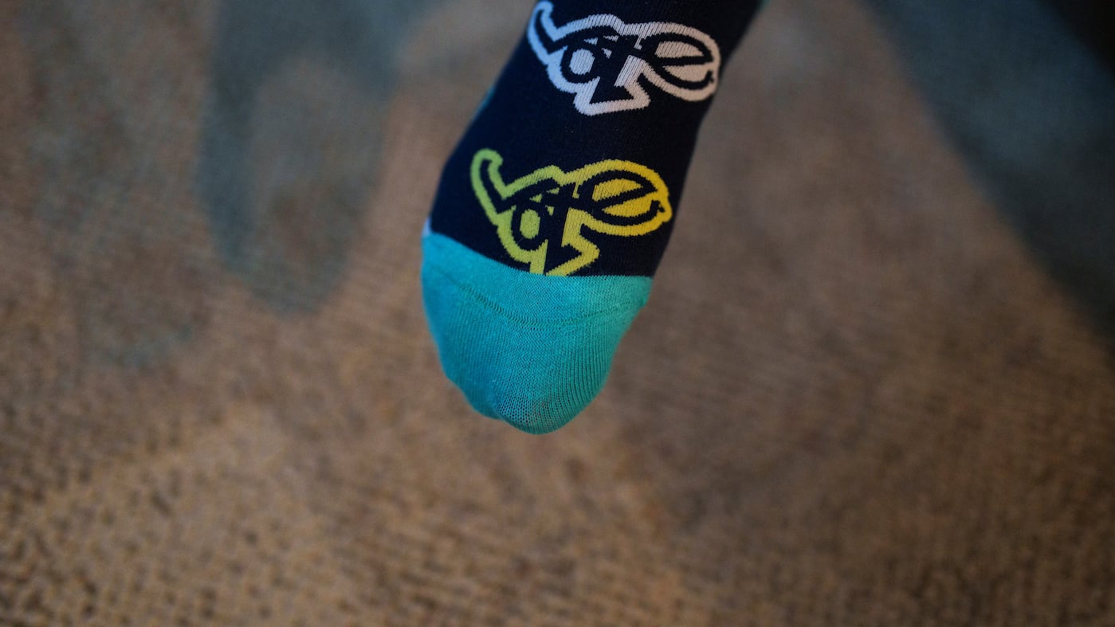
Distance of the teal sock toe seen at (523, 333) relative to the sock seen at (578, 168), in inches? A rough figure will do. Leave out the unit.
3
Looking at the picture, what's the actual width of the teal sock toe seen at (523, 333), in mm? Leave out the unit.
77
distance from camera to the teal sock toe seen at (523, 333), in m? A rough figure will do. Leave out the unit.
0.48
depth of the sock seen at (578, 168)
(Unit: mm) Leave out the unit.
488
